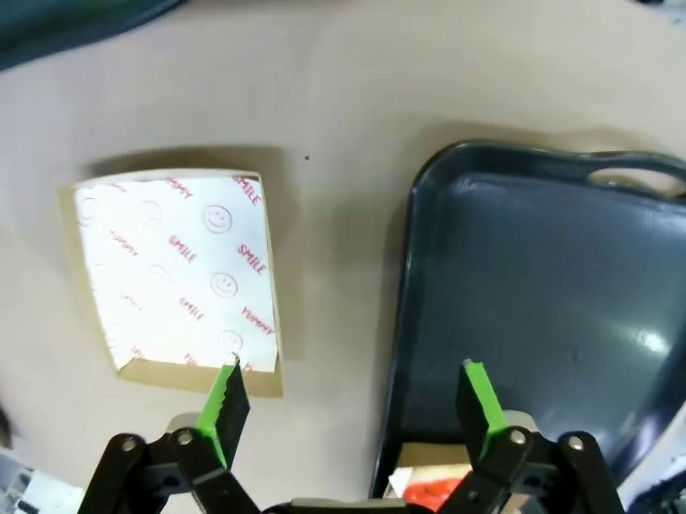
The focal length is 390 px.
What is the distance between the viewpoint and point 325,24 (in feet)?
0.548

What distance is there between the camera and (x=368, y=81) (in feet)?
0.588

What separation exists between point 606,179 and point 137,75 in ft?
0.896

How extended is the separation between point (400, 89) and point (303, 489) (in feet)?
1.174

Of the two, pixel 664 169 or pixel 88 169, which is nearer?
pixel 664 169

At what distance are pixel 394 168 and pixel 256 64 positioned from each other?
0.091 m

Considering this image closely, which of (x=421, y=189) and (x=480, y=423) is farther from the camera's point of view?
(x=421, y=189)

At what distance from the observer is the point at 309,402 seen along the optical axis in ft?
0.913

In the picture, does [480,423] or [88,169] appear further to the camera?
[88,169]

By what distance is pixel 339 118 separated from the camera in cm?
18.9

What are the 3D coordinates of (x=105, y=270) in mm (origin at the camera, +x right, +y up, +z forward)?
(-157, -3, 223)

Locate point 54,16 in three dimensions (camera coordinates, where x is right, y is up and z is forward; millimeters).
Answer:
(-181, 156, 155)

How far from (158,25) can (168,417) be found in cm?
30.2

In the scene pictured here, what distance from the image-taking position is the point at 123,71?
17.7cm

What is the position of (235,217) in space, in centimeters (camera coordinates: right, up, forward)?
(-6.2, 2.7, 21.3)

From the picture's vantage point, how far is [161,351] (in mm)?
264

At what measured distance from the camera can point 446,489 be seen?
27.4 centimetres

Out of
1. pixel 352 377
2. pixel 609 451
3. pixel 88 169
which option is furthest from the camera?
pixel 609 451

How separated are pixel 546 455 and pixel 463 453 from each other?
8.50 inches

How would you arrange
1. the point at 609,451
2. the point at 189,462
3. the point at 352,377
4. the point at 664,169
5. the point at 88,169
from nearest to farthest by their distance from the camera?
the point at 189,462 → the point at 664,169 → the point at 88,169 → the point at 352,377 → the point at 609,451

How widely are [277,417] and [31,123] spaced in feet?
0.940

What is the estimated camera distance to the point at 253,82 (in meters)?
0.182

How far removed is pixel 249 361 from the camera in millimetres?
261
